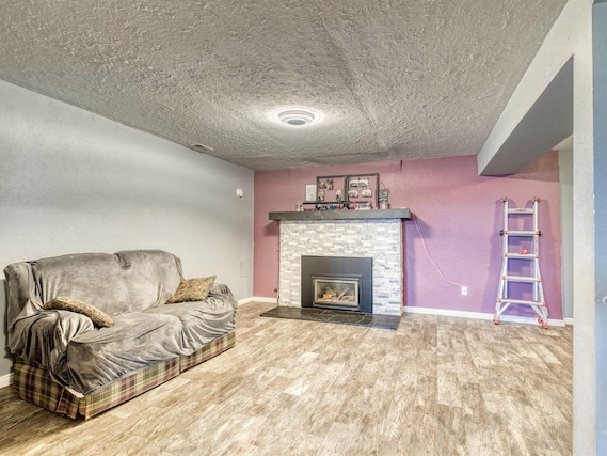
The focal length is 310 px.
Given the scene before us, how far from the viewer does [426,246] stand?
4.57 metres

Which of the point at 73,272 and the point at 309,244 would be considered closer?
the point at 73,272

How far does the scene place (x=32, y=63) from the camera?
2.14m

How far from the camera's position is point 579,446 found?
4.33ft

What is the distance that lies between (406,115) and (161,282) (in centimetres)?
296

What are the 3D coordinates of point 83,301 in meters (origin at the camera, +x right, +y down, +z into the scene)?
(-1.78, 0.60, 2.59)

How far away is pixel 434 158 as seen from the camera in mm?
4541

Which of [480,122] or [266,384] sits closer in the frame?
[266,384]

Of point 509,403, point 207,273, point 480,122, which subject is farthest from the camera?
point 207,273

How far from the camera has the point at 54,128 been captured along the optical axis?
9.02ft

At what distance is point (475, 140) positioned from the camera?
3.66 metres

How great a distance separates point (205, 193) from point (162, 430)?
3.15 meters

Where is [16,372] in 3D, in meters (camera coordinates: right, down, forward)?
(-2.06, 1.04, 2.31)

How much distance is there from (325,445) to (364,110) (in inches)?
100

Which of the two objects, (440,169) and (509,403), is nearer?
(509,403)

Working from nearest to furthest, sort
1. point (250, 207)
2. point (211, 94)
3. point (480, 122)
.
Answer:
1. point (211, 94)
2. point (480, 122)
3. point (250, 207)

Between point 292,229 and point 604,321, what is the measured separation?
4.15m

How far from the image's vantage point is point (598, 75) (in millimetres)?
1205

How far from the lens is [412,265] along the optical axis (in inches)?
182

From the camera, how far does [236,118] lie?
10.0ft

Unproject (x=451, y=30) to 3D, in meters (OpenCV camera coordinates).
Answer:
(0.82, -1.09, 1.70)

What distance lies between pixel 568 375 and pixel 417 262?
7.50ft

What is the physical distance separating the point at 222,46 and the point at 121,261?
223 centimetres
